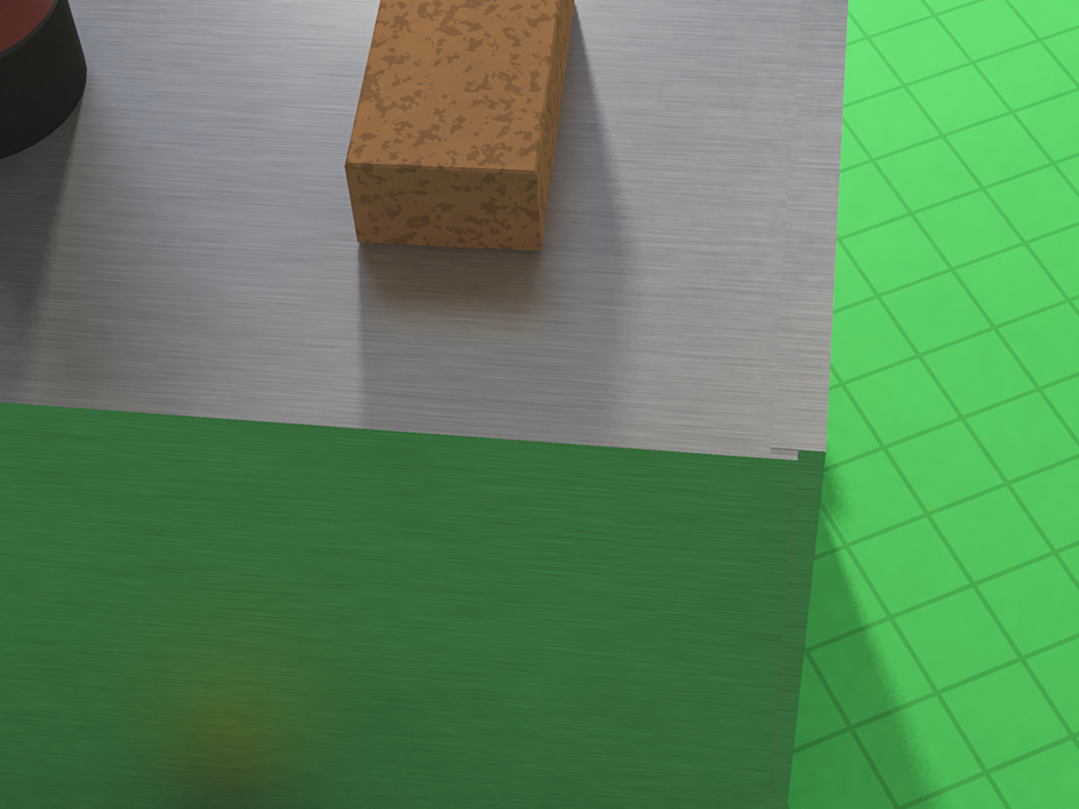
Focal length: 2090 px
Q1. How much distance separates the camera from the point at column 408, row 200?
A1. 645 mm

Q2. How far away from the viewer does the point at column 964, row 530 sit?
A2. 994 mm

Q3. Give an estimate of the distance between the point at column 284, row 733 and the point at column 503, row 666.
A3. 107 mm

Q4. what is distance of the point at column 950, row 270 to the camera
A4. 1093 mm

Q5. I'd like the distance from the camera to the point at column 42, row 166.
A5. 690 mm

